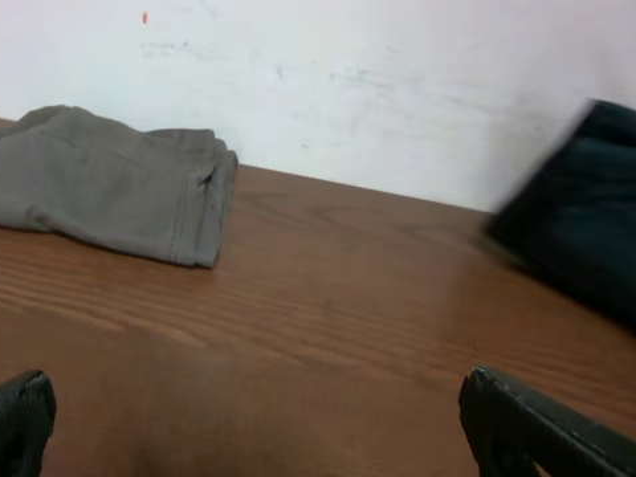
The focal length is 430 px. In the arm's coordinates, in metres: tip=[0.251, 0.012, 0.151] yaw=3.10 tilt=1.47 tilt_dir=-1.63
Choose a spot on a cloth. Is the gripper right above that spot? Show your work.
Cloth: pixel (74, 176)
Spot straight below the gripper: below the picture
Error right in the picture ≈ -0.164 m
Error up in the picture ≈ 0.329 m
Picture right, in the arm's axes = (cos(yaw), sin(yaw)) = (cos(3.10), sin(3.10)) = (-0.999, 0.042)
Picture up, in the arm's axes = (-sin(yaw), cos(yaw)) = (-0.042, -0.999)
Move = error right * picture right + error up * picture up = -0.164 * (-0.999, 0.042) + 0.329 * (-0.042, -0.999) = (0.150, -0.336) m
Target = tip + move = (0.251, 0.012) + (0.150, -0.336) = (0.401, -0.324) m
Distance to move = sqrt(0.150^2 + (-0.336)^2) = 0.368 m
Lined up (within 0.02 m)? 0.368 >= 0.02, so no
